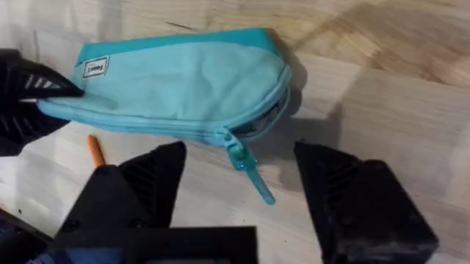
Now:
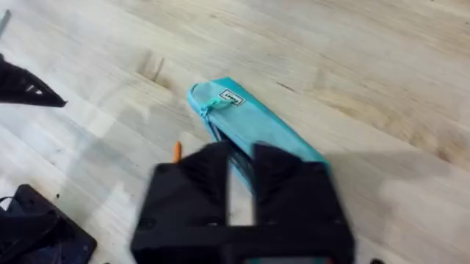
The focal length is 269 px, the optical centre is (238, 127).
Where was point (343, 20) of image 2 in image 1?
out of view
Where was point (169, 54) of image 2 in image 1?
[37, 24]
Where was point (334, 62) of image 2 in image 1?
out of view
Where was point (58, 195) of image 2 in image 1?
[20, 210]
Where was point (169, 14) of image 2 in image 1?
out of view
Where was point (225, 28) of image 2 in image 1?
out of view
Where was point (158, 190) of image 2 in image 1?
on the gripper
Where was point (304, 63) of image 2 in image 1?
out of view
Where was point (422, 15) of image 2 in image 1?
out of view
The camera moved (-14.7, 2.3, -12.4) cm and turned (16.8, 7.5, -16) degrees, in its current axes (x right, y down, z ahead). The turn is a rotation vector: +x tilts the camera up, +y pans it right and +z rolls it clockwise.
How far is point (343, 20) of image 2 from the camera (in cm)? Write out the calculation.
Match in image 1: out of view, so can't triangulate
Depth ≈ 39.6 cm
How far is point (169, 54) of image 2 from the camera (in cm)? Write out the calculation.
Match in image 1: (37, 24)
Lens distortion: small
Without the rotation = (37, 24) rotated by (-16.8, -7.5, 16) degrees = (27, 46)
Parallax in x = 27 - 169 = -142 px
Pixels from centre = 27 - 238 = -211 px
Depth = (focal length · move right - pixels from centre · move ahead) / parallax = (269 · (-14.7) - (-211) · (-12.4)) / (-142) = (-3954.3 - 2616.4) / (-142) = -6570.7 / (-142) = 46.3 cm
